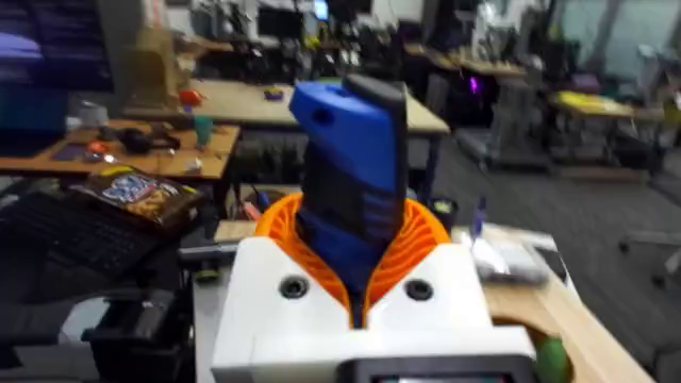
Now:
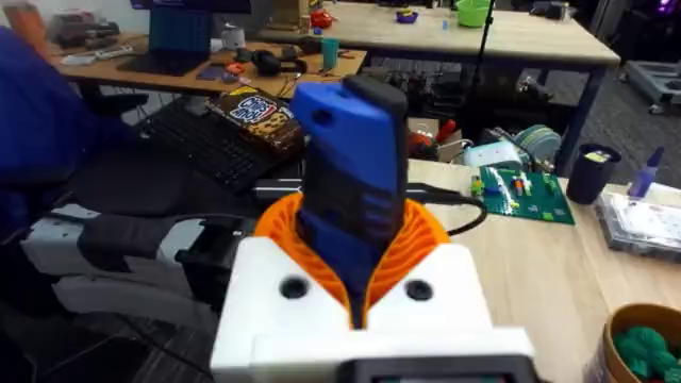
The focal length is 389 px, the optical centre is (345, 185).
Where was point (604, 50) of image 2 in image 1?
[438, 122]
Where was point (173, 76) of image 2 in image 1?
[21, 158]
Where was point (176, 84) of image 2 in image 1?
[26, 167]
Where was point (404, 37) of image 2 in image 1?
[274, 113]
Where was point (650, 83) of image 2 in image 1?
[474, 147]
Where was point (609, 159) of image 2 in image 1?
[451, 208]
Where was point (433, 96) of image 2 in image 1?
[306, 165]
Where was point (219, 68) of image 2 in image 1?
[79, 148]
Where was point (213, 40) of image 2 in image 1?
[69, 119]
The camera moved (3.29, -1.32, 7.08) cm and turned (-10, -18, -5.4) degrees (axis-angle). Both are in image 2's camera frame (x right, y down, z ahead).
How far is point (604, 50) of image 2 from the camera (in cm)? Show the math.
Match in image 1: (438, 122)
Lens distortion: small
With the camera's turn undone = (438, 122) rotated by (10, 18, 5.4) degrees = (602, 52)
Shift in x = 602 - 604 = -2 px, too small to triangulate
Depth: about 198.8 cm
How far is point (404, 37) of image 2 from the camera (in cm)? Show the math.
Match in image 1: (274, 113)
Lens distortion: small
With the camera's turn undone = (274, 113) rotated by (10, 18, 5.4) degrees = (408, 39)
Shift in x = 408 - 404 = 4 px, too small to triangulate
Depth: about 214.6 cm
